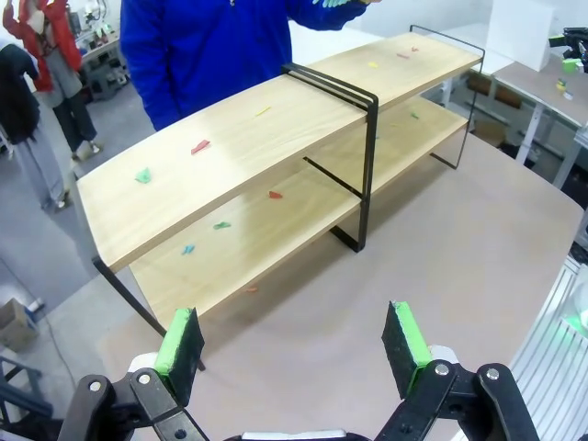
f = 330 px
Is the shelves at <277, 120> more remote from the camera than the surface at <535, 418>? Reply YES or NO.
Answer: NO
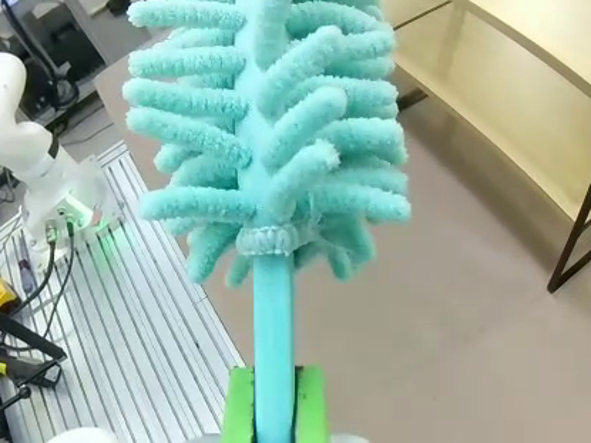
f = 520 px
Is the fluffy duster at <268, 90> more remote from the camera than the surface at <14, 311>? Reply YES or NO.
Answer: NO
